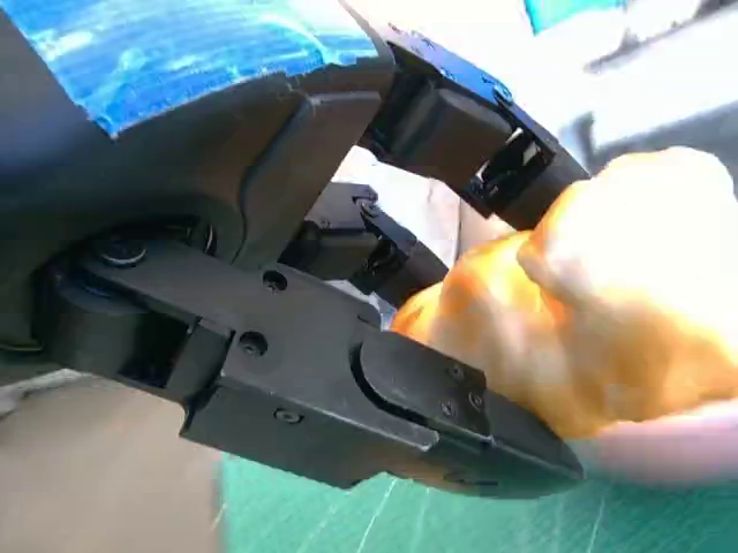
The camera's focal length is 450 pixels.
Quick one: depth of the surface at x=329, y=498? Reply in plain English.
I'd estimate 35.8 centimetres.
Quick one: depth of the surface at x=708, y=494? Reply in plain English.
I'd estimate 24.5 centimetres.
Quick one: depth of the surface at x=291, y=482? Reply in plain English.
I'd estimate 39.0 centimetres.
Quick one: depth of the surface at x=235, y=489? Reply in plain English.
I'd estimate 41.2 centimetres.
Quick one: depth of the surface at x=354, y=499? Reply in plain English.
I'd estimate 34.6 centimetres.
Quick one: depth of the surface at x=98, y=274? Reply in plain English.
I'd estimate 5.5 centimetres.
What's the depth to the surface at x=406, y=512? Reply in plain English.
About 31.7 centimetres from the camera.
